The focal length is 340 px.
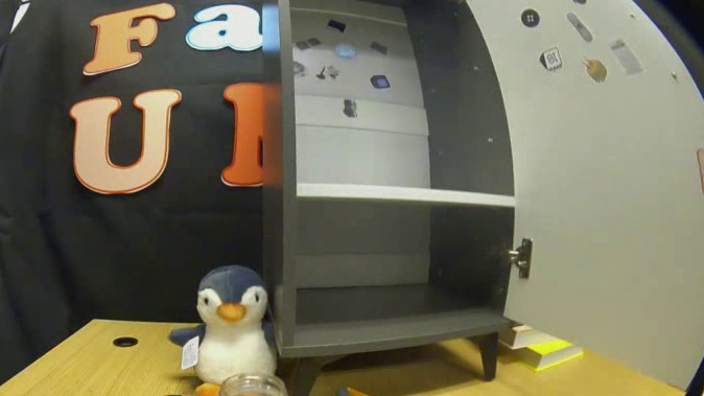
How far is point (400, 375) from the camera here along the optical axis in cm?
20.5

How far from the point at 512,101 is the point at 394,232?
155 mm

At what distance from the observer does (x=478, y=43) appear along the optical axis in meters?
0.22

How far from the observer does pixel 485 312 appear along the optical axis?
0.656 feet

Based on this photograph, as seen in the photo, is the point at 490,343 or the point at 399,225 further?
the point at 399,225

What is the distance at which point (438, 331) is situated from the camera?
0.17 meters

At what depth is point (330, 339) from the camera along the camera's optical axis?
15.4cm

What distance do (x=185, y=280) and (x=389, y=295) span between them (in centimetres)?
19.8

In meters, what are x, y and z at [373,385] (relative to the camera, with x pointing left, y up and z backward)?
(-0.021, -0.136, -0.191)

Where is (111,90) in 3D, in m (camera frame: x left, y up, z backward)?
(0.244, 0.147, -0.282)

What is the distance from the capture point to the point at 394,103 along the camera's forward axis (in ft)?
0.98

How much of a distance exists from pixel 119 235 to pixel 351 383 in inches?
10.58

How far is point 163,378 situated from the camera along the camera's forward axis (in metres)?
0.17

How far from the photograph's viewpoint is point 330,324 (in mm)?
176

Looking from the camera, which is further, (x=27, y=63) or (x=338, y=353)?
(x=27, y=63)

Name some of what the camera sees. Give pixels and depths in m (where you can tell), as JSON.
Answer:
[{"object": "plush penguin", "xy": [230, 332], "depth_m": 0.159}, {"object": "grey cabinet", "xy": [388, 182]}]

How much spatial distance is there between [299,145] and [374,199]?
126 millimetres
